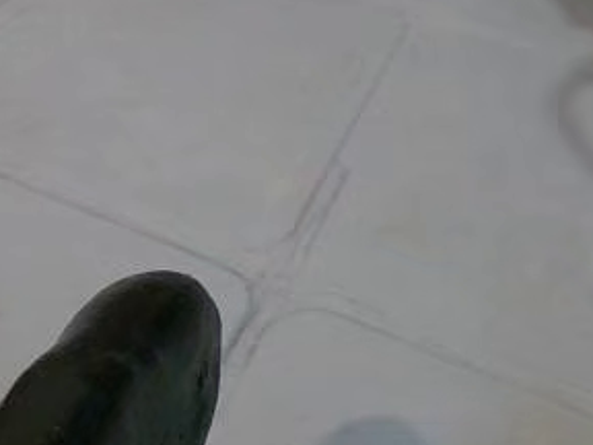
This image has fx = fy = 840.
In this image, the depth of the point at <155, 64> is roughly 23.1 centimeters.
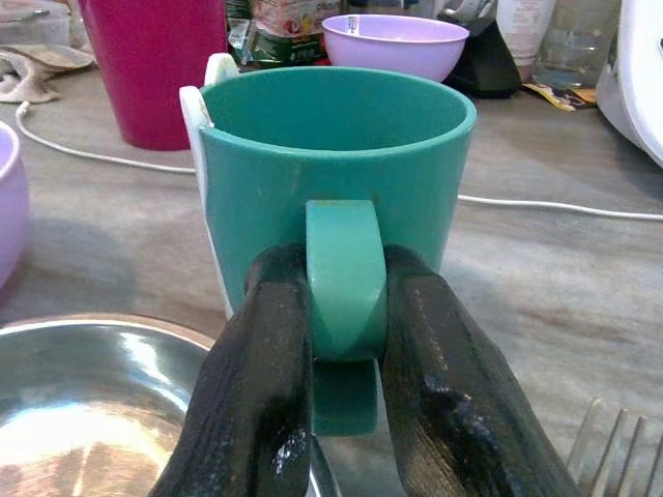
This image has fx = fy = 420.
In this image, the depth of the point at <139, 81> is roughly 28.6 centimeters.
